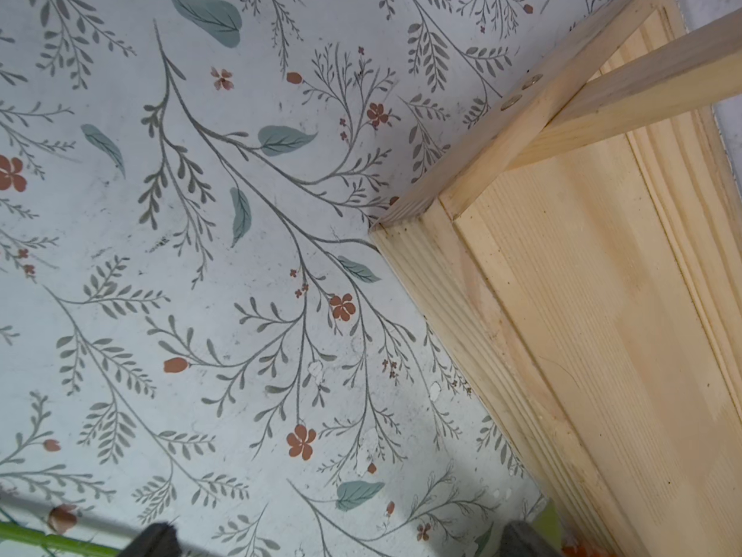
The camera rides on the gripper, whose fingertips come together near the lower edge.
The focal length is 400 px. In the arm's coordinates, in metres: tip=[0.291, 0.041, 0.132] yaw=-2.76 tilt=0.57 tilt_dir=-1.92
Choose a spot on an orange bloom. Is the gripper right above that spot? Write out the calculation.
Orange bloom: pixel (3, 169)
Spot straight below the gripper: (255, 405)
Error right in the image ≈ -0.102 m
Error up in the image ≈ 0.105 m
Image right, in the arm's axes = (cos(yaw), sin(yaw)) = (cos(-2.76), sin(-2.76)) = (-0.928, -0.372)
Image up, in the arm's axes = (-sin(yaw), cos(yaw)) = (0.372, -0.928)
Move = error right * image right + error up * image up = -0.102 * (-0.928, -0.372) + 0.105 * (0.372, -0.928) = (0.134, -0.059) m
Target = tip + move = (0.291, 0.041) + (0.134, -0.059) = (0.425, -0.018) m
Distance to move = sqrt(0.134^2 + (-0.059)^2) = 0.146 m
Lined up (within 0.02 m)? 0.146 >= 0.02, so no
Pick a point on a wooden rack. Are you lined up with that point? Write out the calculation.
Wooden rack: pixel (568, 245)
Spot straight below the gripper: (255, 405)
Error right in the image ≈ 0.223 m
Error up in the image ≈ 0.087 m
Image right, in the arm's axes = (cos(yaw), sin(yaw)) = (cos(-2.76), sin(-2.76)) = (-0.928, -0.372)
Image up, in the arm's axes = (-sin(yaw), cos(yaw)) = (0.372, -0.928)
Move = error right * image right + error up * image up = 0.223 * (-0.928, -0.372) + 0.087 * (0.372, -0.928) = (-0.175, -0.164) m
Target = tip + move = (0.291, 0.041) + (-0.175, -0.164) = (0.116, -0.123) m
Distance to move = sqrt((-0.175)^2 + (-0.164)^2) = 0.240 m
Lined up (within 0.02 m)? 0.240 >= 0.02, so no
